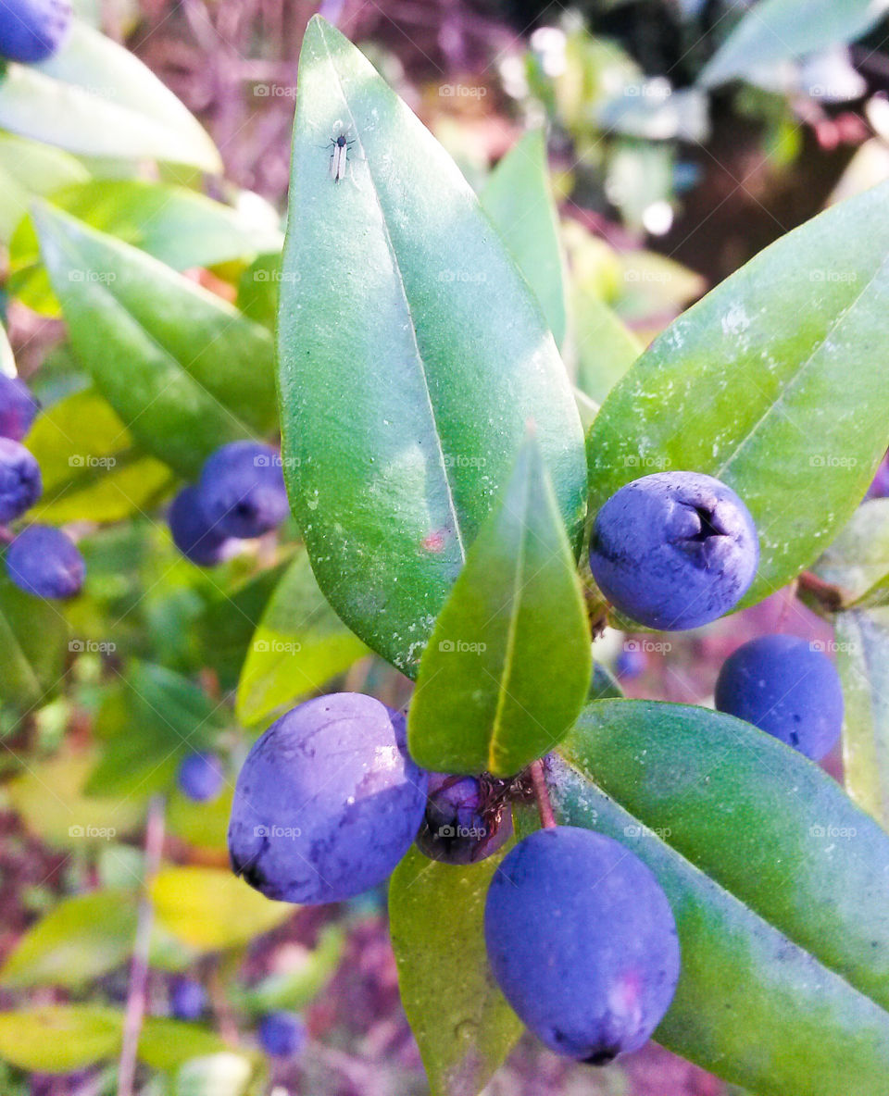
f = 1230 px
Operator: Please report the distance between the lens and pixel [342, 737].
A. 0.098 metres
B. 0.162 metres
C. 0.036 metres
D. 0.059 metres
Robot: D. 0.059 metres
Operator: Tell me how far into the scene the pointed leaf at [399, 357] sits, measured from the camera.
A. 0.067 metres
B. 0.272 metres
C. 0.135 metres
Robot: A. 0.067 metres
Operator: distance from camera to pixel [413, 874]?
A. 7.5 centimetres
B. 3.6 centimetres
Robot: A. 7.5 centimetres
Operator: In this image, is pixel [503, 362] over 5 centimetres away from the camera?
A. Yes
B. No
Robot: A. Yes
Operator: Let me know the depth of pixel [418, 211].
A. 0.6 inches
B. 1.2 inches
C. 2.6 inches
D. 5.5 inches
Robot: C. 2.6 inches
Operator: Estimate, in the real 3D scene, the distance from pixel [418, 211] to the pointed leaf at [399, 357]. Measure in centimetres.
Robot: 0.8 centimetres.
